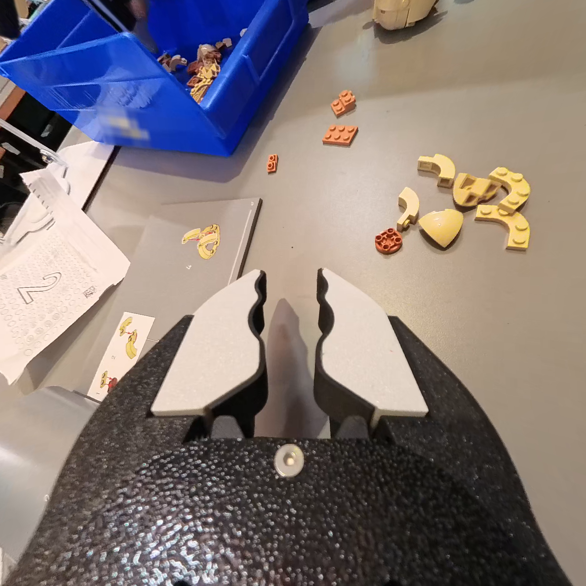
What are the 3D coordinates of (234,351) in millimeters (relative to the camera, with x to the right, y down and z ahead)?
(-18, 19, 78)

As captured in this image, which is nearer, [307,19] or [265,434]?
[265,434]

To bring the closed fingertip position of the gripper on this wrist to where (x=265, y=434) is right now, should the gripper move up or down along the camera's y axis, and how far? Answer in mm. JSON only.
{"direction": "down", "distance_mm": 93}

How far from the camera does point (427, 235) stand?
0.147 m

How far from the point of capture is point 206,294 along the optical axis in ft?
0.622

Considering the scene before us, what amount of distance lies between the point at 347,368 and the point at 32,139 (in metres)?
0.513

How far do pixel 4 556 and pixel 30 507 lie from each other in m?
0.057

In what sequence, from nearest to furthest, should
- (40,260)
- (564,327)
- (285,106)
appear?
1. (564,327)
2. (285,106)
3. (40,260)

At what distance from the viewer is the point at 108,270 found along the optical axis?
24.6cm

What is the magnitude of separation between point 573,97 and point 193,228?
27.0 cm

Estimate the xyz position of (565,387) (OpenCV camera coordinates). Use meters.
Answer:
(0.116, 0.040, 0.104)

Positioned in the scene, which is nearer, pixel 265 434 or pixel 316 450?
pixel 316 450

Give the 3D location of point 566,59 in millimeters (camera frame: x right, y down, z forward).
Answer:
(169, -144, 152)

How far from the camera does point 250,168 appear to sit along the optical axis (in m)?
0.225

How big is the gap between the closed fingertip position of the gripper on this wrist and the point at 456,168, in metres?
0.124

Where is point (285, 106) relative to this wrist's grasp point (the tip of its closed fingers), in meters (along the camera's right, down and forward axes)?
(-0.007, -0.169, 0.094)

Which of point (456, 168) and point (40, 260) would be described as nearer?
point (456, 168)

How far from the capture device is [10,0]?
22.6 cm

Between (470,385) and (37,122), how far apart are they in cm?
194.6

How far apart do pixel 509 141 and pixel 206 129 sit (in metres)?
0.215

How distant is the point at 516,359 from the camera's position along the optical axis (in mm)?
113

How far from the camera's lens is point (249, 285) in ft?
0.363

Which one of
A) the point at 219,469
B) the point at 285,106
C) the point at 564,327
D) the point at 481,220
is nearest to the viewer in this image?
the point at 219,469

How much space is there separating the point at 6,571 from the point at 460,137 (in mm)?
405

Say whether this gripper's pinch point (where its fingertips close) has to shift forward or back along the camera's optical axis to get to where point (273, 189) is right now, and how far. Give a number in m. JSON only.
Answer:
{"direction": "forward", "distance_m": 0.063}

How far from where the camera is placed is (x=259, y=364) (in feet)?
0.241

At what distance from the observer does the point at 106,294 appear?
9.43 inches
